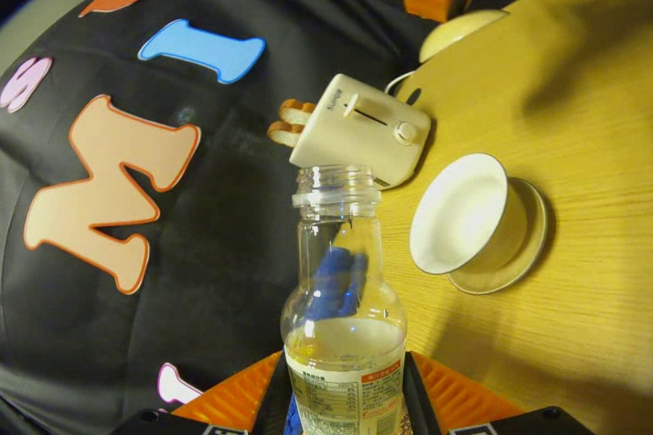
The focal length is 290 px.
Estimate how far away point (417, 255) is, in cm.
17.3
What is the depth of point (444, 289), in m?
0.22
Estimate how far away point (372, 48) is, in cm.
50.3
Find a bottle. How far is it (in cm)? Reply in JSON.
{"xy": [343, 318], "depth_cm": 10.6}
